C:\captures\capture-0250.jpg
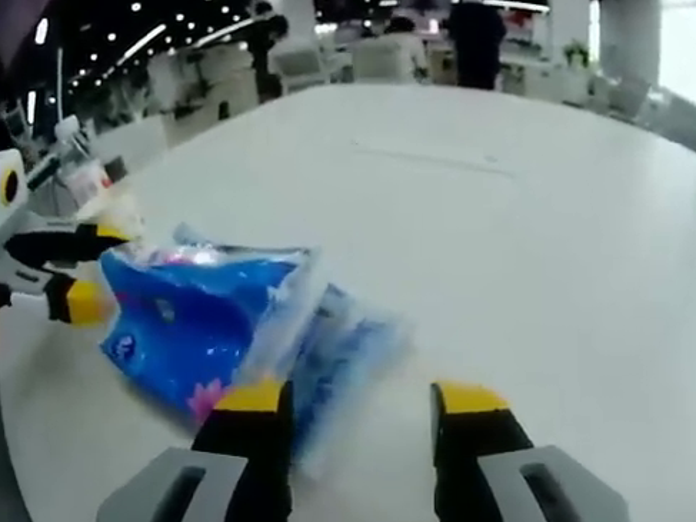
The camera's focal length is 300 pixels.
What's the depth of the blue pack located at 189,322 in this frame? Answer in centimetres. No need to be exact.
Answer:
I'd estimate 15cm.
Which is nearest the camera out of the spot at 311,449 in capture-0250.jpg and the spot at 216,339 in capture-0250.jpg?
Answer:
It's the spot at 311,449 in capture-0250.jpg.
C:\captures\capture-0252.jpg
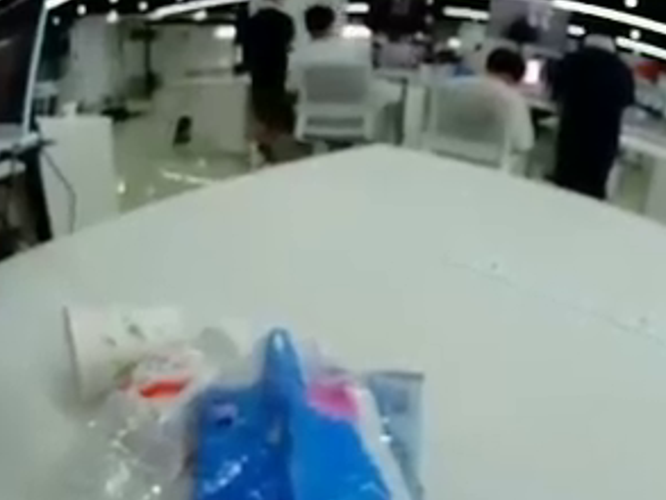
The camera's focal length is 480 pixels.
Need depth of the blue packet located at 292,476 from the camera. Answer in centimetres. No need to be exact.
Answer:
Somewhere near 19cm.
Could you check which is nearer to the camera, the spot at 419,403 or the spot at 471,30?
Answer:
The spot at 419,403 is nearer the lens.
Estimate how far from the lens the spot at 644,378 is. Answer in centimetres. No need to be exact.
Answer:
It's roughly 37cm from the lens.
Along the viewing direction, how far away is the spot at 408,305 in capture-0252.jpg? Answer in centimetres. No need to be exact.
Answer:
Close to 47cm.
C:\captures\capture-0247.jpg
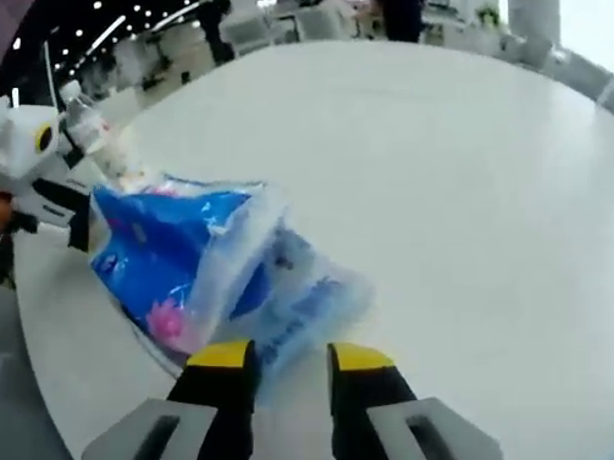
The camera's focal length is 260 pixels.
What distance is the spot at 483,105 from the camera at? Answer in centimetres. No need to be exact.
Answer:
Close to 30cm.
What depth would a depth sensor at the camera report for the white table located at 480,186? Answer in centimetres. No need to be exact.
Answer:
Depth: 19cm.
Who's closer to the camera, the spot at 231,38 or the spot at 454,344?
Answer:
I'd say the spot at 454,344.
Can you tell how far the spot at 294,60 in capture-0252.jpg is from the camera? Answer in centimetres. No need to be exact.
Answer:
I'd say 285cm.
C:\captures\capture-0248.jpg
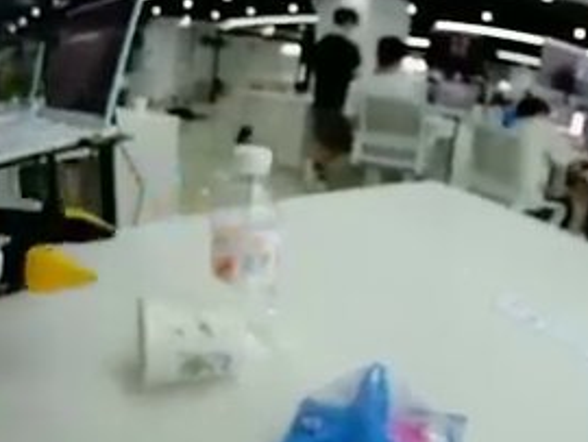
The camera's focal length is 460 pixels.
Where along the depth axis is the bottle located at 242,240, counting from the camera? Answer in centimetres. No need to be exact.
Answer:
Roughly 38cm.
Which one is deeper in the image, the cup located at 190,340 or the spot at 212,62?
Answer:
The spot at 212,62 is more distant.
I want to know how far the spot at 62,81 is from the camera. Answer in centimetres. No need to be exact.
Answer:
The camera is 82cm from the spot at 62,81.
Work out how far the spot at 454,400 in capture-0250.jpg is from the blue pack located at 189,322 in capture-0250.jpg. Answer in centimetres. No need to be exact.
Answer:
It comes to 14cm.
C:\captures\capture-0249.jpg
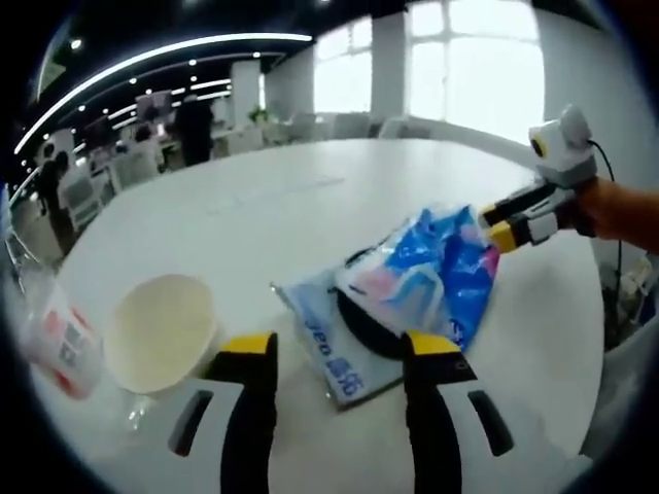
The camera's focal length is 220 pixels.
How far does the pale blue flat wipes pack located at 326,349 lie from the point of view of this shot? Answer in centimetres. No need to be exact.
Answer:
Looks like 13cm.
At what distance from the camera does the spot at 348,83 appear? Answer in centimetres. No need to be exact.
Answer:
299cm, roughly.
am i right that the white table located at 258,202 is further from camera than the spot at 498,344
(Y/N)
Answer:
Y
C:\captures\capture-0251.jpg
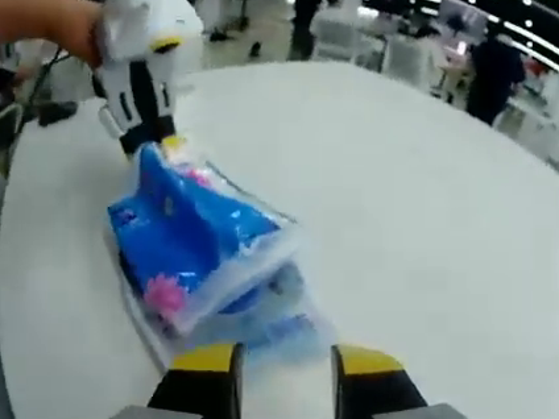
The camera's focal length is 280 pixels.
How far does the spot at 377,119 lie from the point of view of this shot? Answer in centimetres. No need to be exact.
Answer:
The depth is 53cm.
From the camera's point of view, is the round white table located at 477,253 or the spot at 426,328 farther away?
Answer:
The round white table located at 477,253 is further.
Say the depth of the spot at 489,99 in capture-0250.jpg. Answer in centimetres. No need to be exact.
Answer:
Around 64cm.
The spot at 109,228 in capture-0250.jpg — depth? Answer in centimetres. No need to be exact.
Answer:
The depth is 21cm.
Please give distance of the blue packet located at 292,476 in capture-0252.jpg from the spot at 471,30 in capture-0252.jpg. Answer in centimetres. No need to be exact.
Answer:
They're about 540cm apart.
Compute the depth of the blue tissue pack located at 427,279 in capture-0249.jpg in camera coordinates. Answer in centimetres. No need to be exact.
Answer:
Close to 14cm.
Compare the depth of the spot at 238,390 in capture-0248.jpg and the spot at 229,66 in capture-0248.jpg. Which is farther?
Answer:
The spot at 229,66 in capture-0248.jpg sits farther back.
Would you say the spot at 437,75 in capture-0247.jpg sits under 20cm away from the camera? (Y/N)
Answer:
N
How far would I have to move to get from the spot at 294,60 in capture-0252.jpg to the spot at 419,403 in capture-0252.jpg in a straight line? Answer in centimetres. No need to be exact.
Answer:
My estimate is 288cm.
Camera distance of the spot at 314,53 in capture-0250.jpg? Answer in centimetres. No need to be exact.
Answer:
Maybe 226cm.
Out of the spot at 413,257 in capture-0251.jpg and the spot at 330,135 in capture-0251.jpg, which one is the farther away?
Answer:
The spot at 330,135 in capture-0251.jpg sits farther back.
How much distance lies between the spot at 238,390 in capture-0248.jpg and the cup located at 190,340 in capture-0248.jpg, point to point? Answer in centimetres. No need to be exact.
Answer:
Around 6cm.
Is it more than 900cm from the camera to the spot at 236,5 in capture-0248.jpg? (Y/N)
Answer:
N
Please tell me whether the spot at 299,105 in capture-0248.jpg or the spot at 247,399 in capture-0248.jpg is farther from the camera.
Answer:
That would be the spot at 299,105 in capture-0248.jpg.
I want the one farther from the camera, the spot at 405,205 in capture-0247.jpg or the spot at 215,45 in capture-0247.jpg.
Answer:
The spot at 215,45 in capture-0247.jpg is further away.
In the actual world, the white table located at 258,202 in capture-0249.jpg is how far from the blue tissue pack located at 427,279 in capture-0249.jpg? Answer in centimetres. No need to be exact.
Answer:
Roughly 33cm in a straight line.
